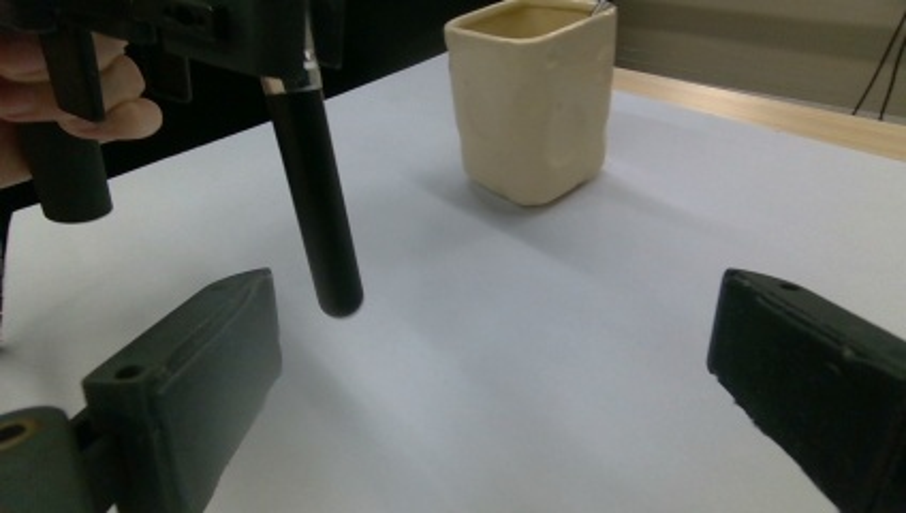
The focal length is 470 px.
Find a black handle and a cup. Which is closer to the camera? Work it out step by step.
Black handle: at (65, 157), depth: about 17.9 cm
Cup: at (530, 48), depth: about 23.8 cm
Compare the depths: 17.9 < 23.8
Closer to the camera: black handle
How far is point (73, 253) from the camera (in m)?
0.347
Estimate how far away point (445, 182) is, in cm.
35.1
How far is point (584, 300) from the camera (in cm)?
24.2
